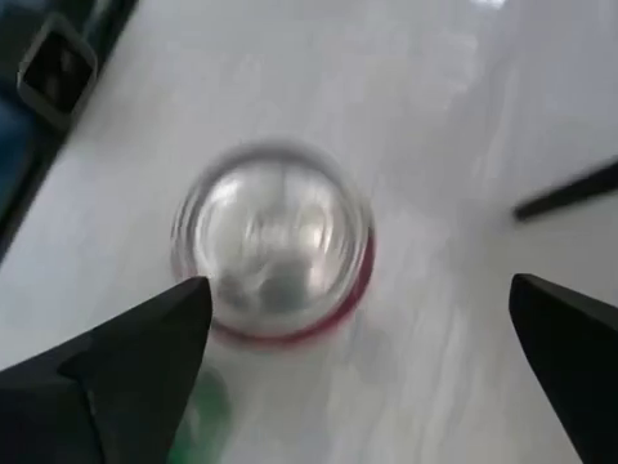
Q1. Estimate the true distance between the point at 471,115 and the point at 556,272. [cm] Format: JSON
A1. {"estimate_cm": 11.2}

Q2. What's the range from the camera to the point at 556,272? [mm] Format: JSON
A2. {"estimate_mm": 247}

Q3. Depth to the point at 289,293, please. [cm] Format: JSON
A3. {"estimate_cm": 12.3}

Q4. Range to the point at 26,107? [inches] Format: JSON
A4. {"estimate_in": 8.6}

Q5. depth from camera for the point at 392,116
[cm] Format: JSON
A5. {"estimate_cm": 26.5}

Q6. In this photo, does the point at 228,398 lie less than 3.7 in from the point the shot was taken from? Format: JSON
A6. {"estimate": false}

